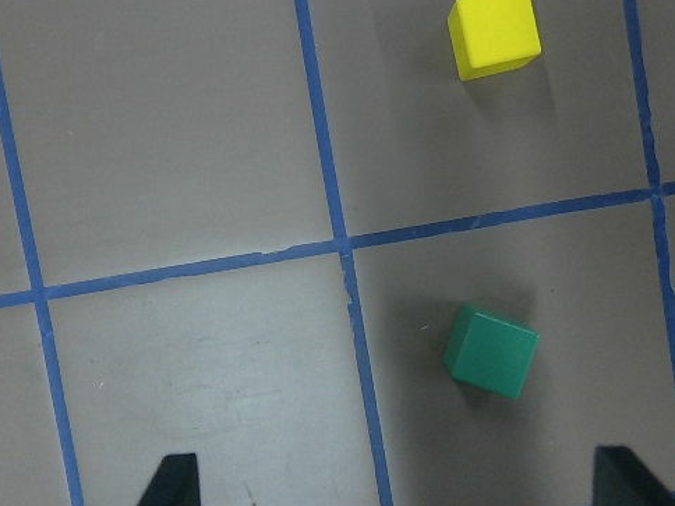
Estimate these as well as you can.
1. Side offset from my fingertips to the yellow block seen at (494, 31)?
Right by 8.9 centimetres
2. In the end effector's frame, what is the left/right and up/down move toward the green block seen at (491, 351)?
Right by 8.9 centimetres, then down by 5.7 centimetres
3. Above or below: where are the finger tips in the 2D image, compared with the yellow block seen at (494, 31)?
Below
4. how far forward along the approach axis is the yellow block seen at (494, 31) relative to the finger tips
30.0 centimetres
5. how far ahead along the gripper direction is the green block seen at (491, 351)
28.3 centimetres
